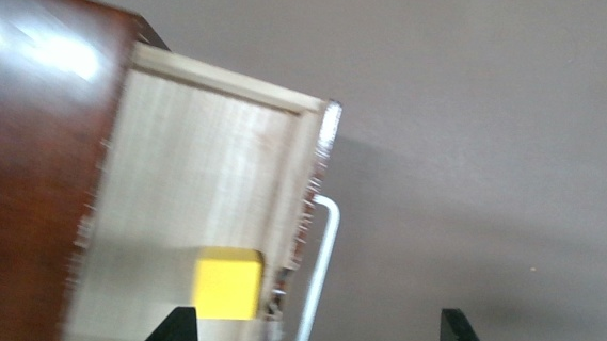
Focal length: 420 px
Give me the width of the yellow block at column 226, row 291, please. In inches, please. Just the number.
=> 2.0
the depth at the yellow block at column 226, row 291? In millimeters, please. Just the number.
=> 338
